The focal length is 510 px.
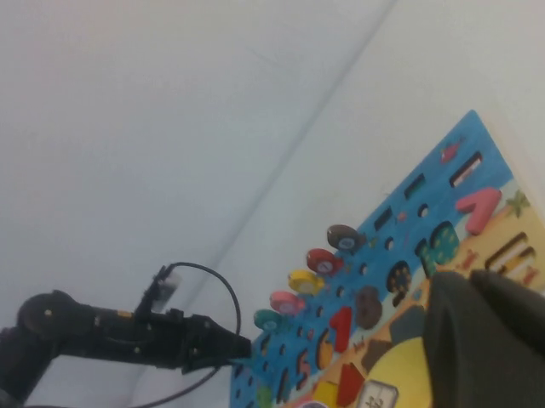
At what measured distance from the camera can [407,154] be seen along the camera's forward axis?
509 millimetres

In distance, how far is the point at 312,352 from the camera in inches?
20.24

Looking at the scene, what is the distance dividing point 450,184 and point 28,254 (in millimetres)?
784

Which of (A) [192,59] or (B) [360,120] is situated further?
(A) [192,59]

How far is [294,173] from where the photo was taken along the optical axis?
80.6cm

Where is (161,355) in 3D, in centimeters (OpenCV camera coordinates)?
(-12.3, 17.4, 61.3)

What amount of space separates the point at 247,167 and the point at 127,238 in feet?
0.856

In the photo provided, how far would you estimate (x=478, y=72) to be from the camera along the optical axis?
457mm

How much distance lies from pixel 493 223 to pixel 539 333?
0.288 metres

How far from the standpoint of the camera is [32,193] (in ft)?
2.866

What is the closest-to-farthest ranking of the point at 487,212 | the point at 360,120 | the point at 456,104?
1. the point at 487,212
2. the point at 456,104
3. the point at 360,120

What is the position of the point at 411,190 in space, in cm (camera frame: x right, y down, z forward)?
(13.3, -1.7, 47.0)

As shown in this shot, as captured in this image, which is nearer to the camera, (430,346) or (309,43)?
(430,346)

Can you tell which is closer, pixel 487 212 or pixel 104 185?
pixel 487 212

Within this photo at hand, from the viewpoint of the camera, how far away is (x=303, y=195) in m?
0.730

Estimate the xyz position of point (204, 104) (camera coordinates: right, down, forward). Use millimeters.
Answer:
(-95, -165, 806)

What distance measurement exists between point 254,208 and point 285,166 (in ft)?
0.342

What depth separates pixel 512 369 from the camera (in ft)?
0.265

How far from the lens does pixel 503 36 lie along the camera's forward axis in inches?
17.51

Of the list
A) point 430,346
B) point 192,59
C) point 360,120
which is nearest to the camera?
point 430,346

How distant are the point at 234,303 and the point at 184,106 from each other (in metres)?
0.321

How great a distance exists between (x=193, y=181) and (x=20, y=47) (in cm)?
32.5

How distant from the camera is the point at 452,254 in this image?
381mm
